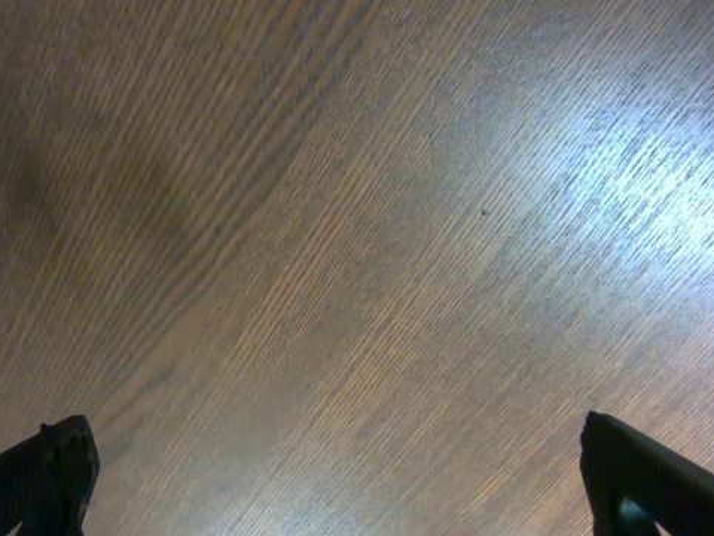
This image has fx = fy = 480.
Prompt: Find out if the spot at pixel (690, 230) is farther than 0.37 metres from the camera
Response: no

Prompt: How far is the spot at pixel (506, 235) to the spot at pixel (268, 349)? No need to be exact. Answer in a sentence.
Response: A straight line from the spot at pixel (506, 235) to the spot at pixel (268, 349) would be 0.12 metres long.

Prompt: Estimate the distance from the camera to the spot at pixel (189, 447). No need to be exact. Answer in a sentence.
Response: Looking through the camera, the spot at pixel (189, 447) is about 0.24 metres away.

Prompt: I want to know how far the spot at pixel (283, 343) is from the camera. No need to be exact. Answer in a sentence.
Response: Seen from the camera, the spot at pixel (283, 343) lies at a depth of 0.23 metres.

